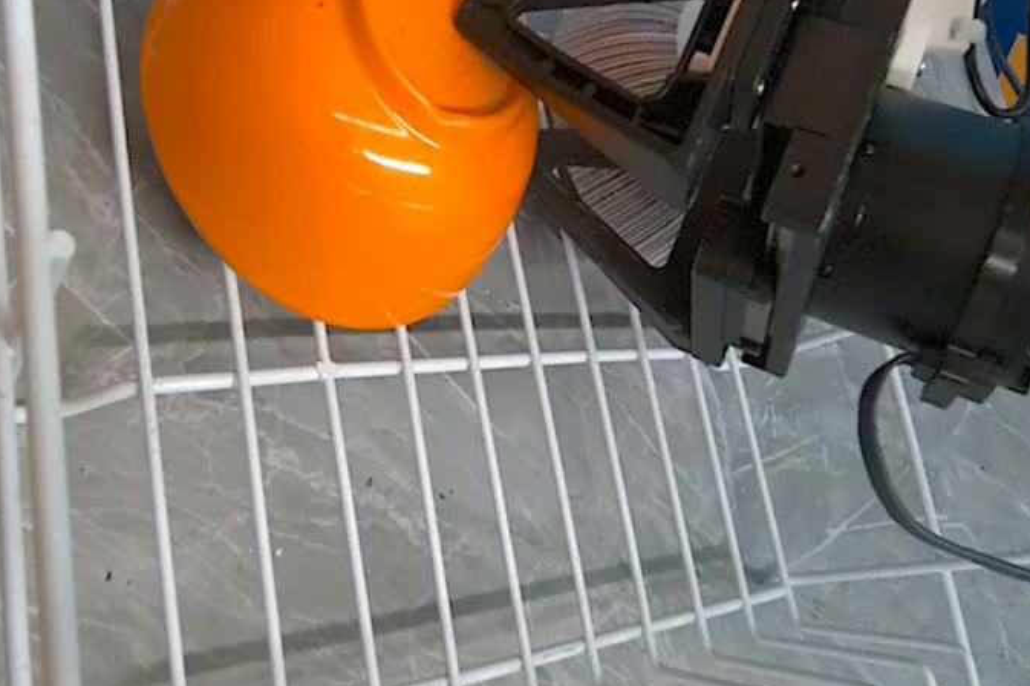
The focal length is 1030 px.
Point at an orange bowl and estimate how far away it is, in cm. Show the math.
Position in the image: (317, 127)
Edge pixels: (162, 172), (495, 67)
Size in pixels = sqrt((495 - 162)**2 + (172 - 67)**2) = 349 px
Actual size ~ 8.7 cm
Distance = focal length * actual size / size in pixels = 1030 * 8.7 / 349 = 25.7 cm
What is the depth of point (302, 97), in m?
0.24
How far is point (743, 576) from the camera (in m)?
0.39
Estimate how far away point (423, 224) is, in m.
0.26
